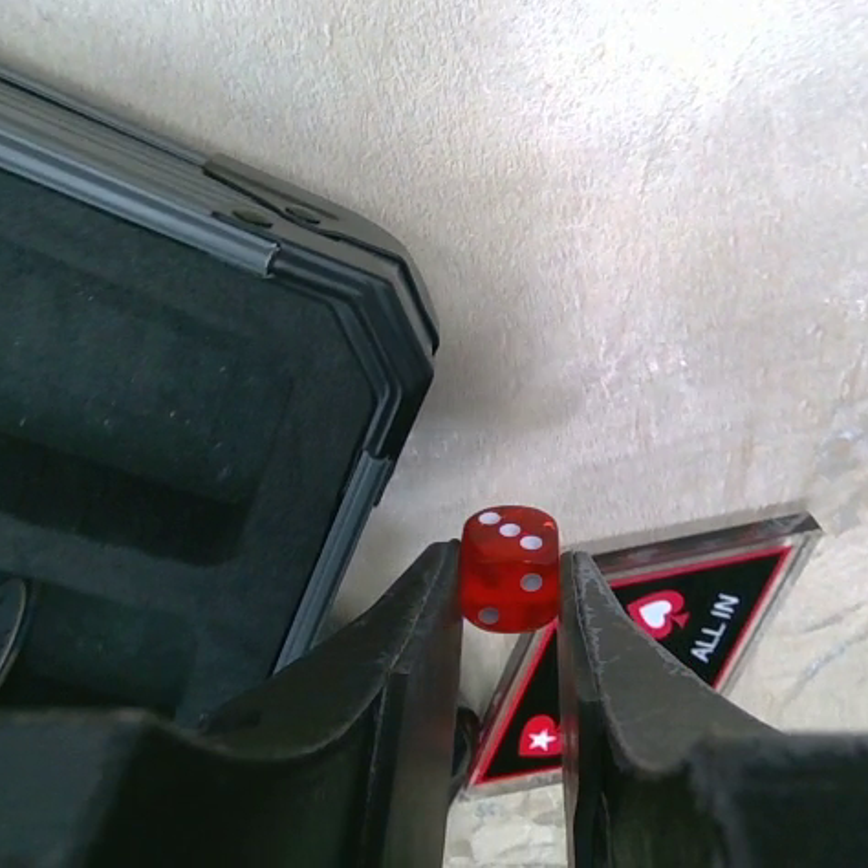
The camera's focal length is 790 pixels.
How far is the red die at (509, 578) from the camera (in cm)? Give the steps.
Physical size ≈ 2.3 cm
Opposite edges: (509, 506), (509, 632)
Size in pixels = 632 − 506 = 126 px
Depth = focal length × physical size ÷ size in pixels = 790 × 2.3 ÷ 126 = 14.4 cm
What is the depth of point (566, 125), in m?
0.159
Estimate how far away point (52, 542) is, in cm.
12.5
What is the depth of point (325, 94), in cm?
15.2
